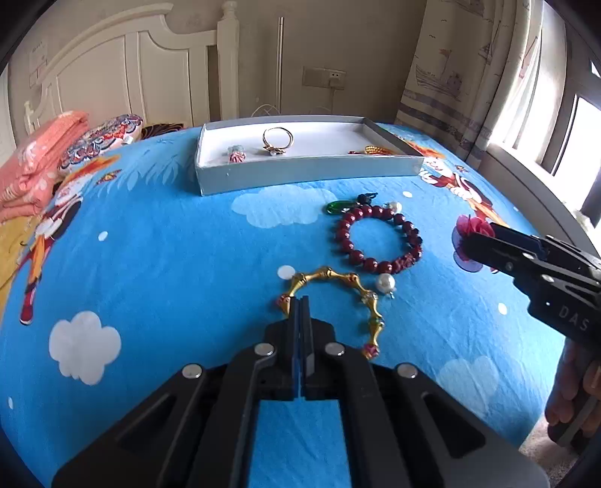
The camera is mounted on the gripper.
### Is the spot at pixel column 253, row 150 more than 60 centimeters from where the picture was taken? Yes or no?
no

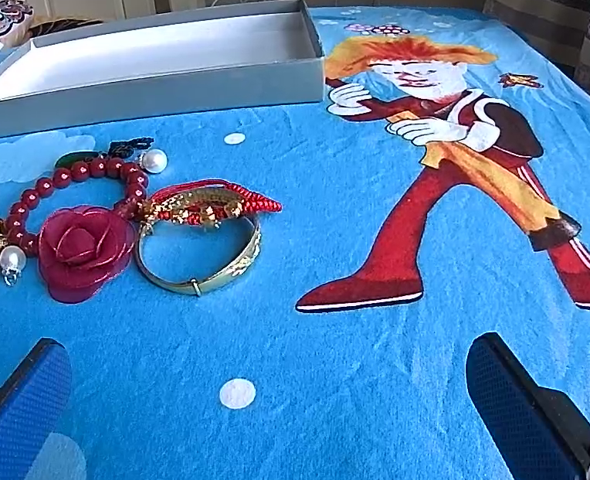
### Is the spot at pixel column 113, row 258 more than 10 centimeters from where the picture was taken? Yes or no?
yes

